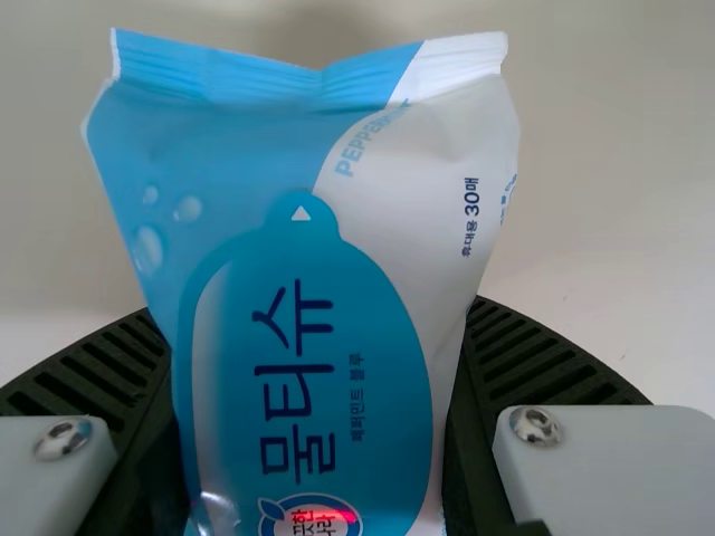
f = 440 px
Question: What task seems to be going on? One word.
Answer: Grasping

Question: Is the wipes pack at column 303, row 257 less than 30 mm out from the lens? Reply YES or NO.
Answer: NO

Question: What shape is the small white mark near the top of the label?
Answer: A small triangle

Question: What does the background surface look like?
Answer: It is a plain, smooth, off-white surface.

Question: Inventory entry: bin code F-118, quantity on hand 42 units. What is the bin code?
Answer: The bin code is F-118.

